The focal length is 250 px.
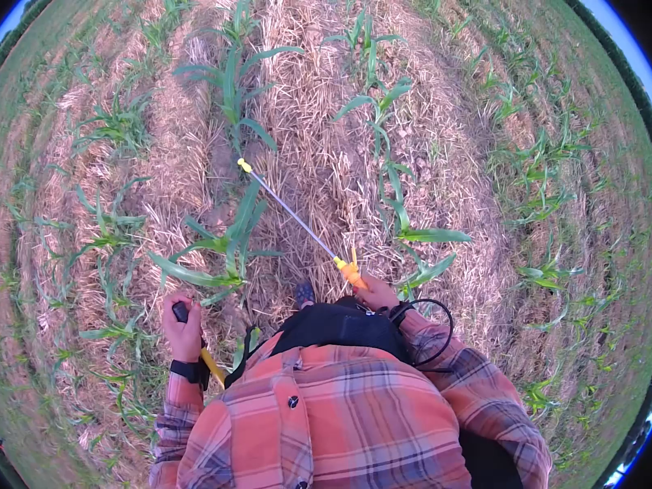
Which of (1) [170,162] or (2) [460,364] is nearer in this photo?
(2) [460,364]

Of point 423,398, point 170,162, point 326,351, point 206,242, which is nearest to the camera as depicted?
point 423,398

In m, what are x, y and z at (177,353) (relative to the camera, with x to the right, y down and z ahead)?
(-0.235, 0.174, 0.320)

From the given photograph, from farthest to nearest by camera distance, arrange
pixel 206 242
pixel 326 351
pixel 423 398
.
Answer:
pixel 206 242
pixel 326 351
pixel 423 398

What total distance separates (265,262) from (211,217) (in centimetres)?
35.6

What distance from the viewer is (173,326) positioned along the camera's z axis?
32.0 centimetres

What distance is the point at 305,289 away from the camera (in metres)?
1.202

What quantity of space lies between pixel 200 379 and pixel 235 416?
223 millimetres

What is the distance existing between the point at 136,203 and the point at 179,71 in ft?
3.167

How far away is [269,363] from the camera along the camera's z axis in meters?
0.303

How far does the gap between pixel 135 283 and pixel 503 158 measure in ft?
8.324

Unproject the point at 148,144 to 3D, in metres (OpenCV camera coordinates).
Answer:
(-1.035, -0.602, 1.113)

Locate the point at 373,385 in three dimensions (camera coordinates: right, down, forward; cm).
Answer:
(4.8, 13.7, 21.5)

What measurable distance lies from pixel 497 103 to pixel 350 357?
6.444 ft

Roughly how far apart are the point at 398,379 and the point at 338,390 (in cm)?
6.4

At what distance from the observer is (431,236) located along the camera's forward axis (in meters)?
0.961

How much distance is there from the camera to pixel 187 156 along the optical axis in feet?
3.825

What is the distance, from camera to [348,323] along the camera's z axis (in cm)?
36.1

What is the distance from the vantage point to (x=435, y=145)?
1269 mm

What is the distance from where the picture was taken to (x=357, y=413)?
182 millimetres

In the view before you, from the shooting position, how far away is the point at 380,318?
0.362m

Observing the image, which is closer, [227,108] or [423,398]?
[423,398]

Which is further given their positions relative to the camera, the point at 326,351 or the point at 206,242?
the point at 206,242
